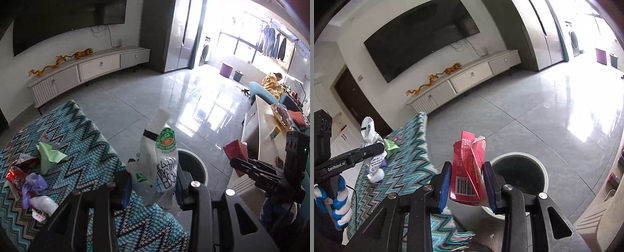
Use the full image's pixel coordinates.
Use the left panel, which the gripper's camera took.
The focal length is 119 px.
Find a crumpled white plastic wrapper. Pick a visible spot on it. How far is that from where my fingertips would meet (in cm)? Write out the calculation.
Where the fingertips would meet: pixel (153, 161), depth ≈ 13.1 cm
Crumpled white plastic wrapper: pixel (159, 161), depth ≈ 8.7 cm
Forward = object depth - fingertip depth = 8.7 - 13.1 = -4.4 cm
Right of the fingertips ≈ 0.5 cm
Down from the fingertips ≈ -1.2 cm
Total distance = sqrt(forward^2 + right^2 + down^2) = sqrt((-4.4)^2 + 0.5^2 + (-1.2)^2) = 4.6 cm
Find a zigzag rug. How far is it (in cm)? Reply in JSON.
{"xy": [81, 139], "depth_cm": 25.4}
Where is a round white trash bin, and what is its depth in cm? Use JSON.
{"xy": [196, 164], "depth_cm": 51.1}
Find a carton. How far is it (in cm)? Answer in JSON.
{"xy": [235, 153], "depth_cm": 17.4}
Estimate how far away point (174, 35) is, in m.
1.34
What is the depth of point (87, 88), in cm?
129.4
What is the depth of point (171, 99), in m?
1.30
